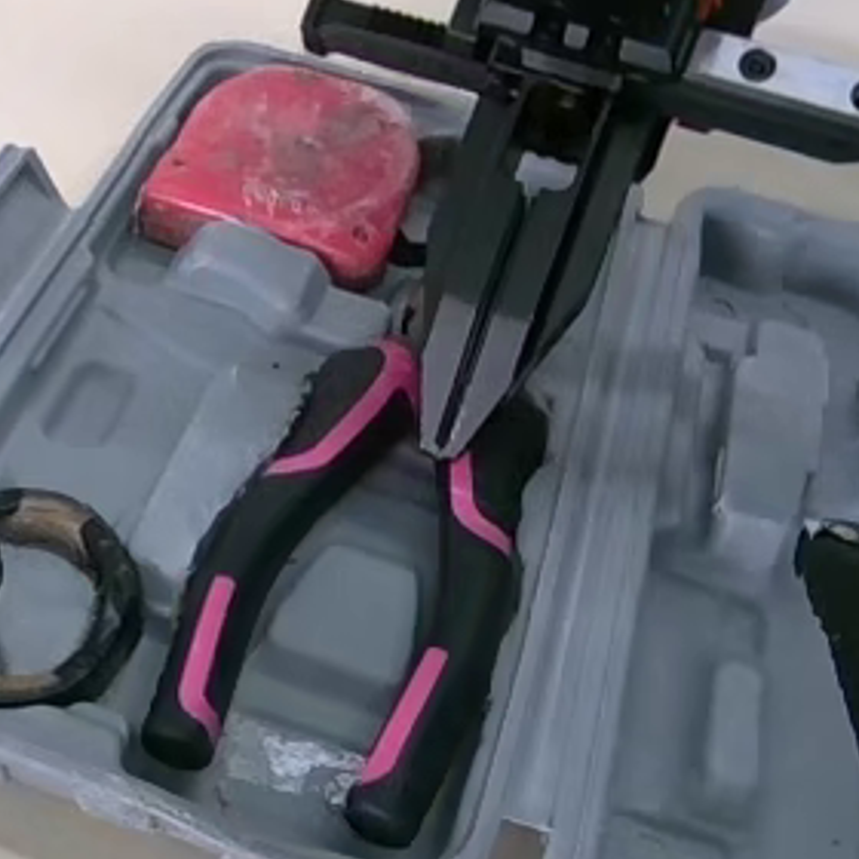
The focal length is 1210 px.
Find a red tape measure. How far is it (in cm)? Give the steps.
Position in the image: (268, 170)
Endpoints: (173, 141), (413, 193)
Apparent size = √((413 − 173)² + (193 − 141)²) = 246 px
Physical size ≈ 5.9 cm
Depth = focal length × physical size / apparent size = 1210 × 5.9 / 246 = 29.0 cm
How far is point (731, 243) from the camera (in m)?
0.294
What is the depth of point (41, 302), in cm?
25.5
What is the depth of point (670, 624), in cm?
22.9
